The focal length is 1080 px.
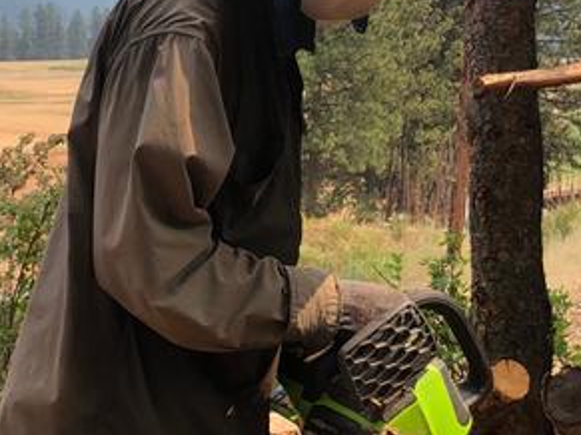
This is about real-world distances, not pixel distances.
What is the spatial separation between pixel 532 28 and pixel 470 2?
22 centimetres

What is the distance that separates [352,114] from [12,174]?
2343 cm

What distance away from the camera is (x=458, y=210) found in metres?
25.1

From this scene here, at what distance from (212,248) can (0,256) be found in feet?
12.1

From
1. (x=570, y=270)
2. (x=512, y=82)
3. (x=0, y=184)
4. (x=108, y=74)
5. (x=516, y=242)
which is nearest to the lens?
(x=108, y=74)

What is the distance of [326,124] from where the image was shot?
96.3 ft

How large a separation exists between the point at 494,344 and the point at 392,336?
135 cm

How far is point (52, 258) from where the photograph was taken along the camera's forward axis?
219 cm

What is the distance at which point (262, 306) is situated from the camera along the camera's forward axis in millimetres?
1958

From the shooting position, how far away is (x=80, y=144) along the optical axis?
2.08 metres

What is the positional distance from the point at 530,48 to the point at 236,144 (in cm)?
159

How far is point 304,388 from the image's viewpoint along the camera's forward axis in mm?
2275

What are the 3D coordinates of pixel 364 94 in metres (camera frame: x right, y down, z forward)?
(1.92, -3.24, 28.77)

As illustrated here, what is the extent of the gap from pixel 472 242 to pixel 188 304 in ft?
6.01

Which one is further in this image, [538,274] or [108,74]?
[538,274]

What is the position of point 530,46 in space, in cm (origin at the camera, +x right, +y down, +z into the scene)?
(73, -52, 340)

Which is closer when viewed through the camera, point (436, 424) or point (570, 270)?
point (436, 424)

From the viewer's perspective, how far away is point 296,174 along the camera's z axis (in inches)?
89.0

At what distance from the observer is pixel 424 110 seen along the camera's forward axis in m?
30.5

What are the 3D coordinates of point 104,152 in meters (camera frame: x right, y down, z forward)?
(-0.33, -0.12, 1.92)

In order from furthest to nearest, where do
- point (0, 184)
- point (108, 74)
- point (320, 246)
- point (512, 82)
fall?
1. point (320, 246)
2. point (0, 184)
3. point (512, 82)
4. point (108, 74)

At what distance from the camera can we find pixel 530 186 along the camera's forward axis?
3351mm

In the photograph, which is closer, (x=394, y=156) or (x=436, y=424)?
(x=436, y=424)
